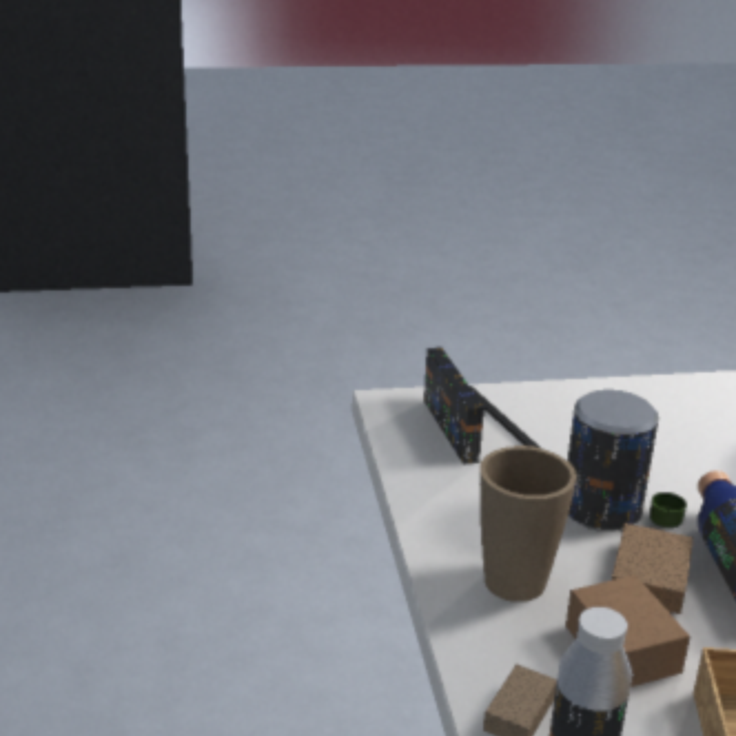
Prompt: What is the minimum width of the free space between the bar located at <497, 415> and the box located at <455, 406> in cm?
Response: 3.4

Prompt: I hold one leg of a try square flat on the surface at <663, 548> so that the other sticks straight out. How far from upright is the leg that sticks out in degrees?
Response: 0

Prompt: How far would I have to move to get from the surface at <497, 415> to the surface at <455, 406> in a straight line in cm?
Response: 8.6

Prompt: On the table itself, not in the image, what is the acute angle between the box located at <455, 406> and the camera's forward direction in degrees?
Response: 17

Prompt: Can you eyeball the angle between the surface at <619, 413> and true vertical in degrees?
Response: 90

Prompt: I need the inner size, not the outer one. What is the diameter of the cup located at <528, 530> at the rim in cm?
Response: 6.8

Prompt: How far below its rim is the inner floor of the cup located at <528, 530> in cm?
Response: 10.7

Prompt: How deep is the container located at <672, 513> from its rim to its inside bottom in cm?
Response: 1.4

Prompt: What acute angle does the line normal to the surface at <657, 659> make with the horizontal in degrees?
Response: 0

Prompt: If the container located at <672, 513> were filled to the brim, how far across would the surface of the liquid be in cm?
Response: 3.0

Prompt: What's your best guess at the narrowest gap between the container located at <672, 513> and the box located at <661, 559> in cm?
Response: 3.8

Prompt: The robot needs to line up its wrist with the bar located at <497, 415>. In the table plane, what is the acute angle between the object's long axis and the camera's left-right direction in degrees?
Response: 64

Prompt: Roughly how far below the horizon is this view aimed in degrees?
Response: 29

